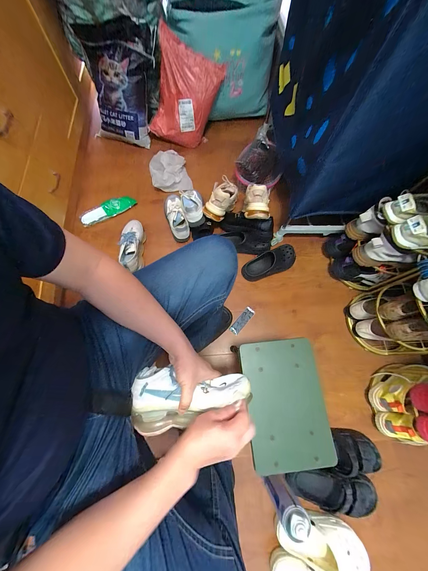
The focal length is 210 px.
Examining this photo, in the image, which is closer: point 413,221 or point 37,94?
point 413,221

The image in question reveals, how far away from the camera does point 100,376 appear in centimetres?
38.4

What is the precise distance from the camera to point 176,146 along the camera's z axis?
3.744 feet

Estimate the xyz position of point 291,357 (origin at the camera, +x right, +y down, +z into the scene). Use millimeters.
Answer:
(215, 199, 584)

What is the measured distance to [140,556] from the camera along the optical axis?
310 millimetres

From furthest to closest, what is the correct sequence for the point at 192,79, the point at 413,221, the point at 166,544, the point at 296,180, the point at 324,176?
the point at 192,79, the point at 296,180, the point at 324,176, the point at 413,221, the point at 166,544

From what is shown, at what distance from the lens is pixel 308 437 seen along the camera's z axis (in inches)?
20.58

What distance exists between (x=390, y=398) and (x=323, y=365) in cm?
20.8

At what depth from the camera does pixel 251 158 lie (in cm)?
93.7

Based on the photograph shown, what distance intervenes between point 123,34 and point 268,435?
1541mm

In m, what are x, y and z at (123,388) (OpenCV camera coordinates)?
(-0.182, 0.207, 0.423)

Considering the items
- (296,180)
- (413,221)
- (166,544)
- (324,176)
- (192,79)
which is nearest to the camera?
(166,544)

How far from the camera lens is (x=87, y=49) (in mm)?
929

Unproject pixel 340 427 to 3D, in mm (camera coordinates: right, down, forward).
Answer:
(455, 510, 756)

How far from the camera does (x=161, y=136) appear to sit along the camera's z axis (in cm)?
112.1

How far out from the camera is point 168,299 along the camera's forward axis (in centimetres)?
43.1

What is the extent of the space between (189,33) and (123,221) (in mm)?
807

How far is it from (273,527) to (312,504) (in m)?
0.14

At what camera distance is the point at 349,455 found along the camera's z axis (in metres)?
0.66

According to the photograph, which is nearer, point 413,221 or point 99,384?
point 99,384

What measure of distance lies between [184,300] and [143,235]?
65.4cm

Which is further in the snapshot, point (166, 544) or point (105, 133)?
point (105, 133)

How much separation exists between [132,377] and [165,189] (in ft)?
2.94
